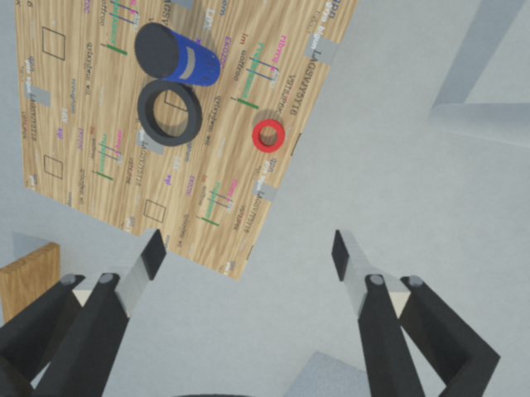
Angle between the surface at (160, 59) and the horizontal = 0°
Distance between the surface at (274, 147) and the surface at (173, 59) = 183 millimeters
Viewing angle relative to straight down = 23°
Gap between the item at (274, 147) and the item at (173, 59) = 92 millimeters
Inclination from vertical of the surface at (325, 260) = 90°
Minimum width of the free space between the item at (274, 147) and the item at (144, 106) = 92 millimeters
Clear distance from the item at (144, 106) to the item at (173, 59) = 15 millimeters
